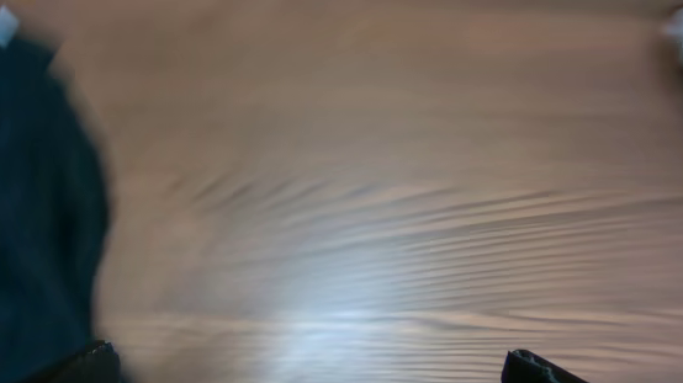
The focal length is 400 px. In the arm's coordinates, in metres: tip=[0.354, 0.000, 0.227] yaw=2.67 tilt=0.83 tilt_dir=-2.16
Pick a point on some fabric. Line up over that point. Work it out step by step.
Fabric: pixel (11, 195)
Where the gripper would land: (272, 371)
Offset right in the picture: about -0.200 m
Offset up in the picture: about 0.119 m
Picture right, in the arm's axes = (cos(yaw), sin(yaw)) = (cos(2.67), sin(2.67)) = (-0.891, 0.454)
Picture up, in the arm's axes = (-sin(yaw), cos(yaw)) = (-0.454, -0.891)
Move = offset right * picture right + offset up * picture up = -0.200 * (-0.891, 0.454) + 0.119 * (-0.454, -0.891) = (0.124, -0.197) m
Goal = tip + move = (0.354, 0.000) + (0.124, -0.197) = (0.478, -0.197) m
Distance to move = sqrt(0.124^2 + (-0.197)^2) = 0.233 m
Lined up already (within 0.02 m)? 0.233 >= 0.02, so no
